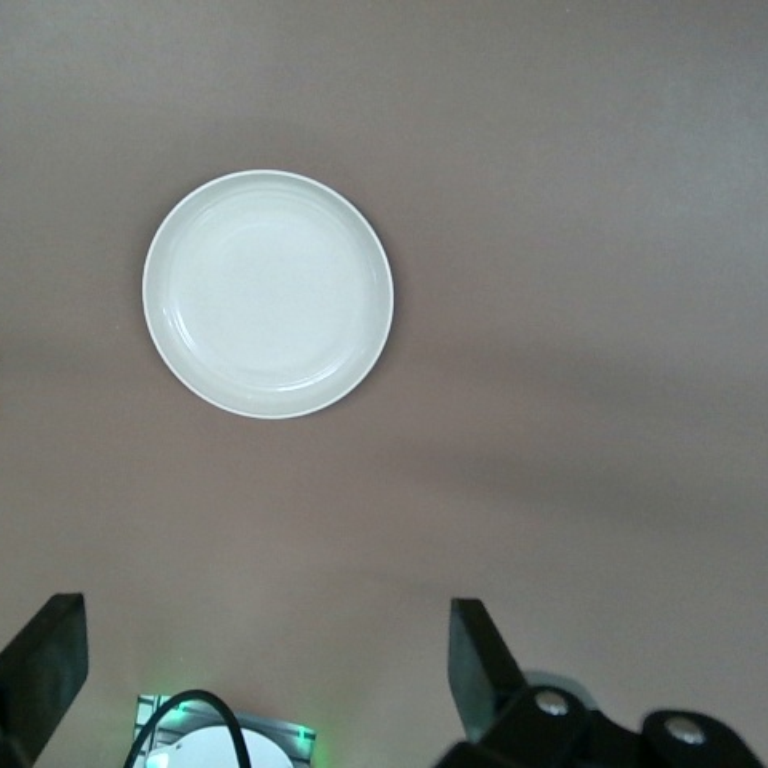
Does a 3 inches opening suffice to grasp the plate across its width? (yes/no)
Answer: No
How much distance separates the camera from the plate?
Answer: Roughly 19.8 inches from the viewpoint.
